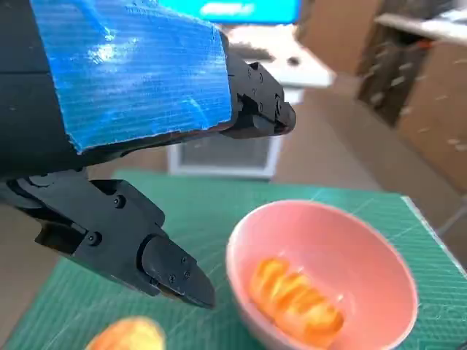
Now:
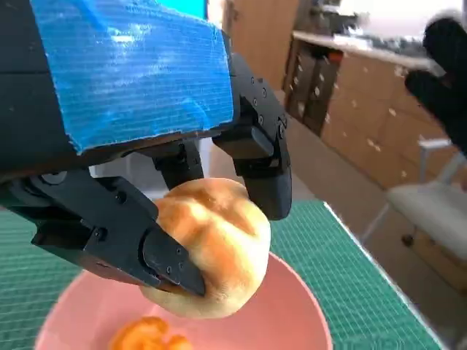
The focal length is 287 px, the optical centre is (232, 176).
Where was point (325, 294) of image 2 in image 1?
hidden
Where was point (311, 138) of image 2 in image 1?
[384, 129]
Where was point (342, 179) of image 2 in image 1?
[414, 176]
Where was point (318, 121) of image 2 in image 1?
[394, 112]
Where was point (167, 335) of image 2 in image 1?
[290, 272]
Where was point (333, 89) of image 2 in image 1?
[416, 79]
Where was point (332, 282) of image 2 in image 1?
[409, 262]
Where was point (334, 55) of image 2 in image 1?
[422, 42]
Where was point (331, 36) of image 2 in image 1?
[421, 22]
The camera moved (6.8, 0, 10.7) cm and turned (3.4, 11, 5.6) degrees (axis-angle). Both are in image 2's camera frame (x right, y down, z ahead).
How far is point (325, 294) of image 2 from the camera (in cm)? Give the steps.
Same point in image 1: hidden, so can't triangulate
Depth ≈ 34.5 cm
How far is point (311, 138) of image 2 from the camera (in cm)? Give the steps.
Same point in image 1: (384, 129)
Lens distortion: small
Corrected for the turn = (384, 129) rotated by (-3.4, -11, -5.6) degrees = (314, 138)
Parallax in x = 314 - 311 = 3 px, too small to triangulate
Depth ≈ 273.9 cm
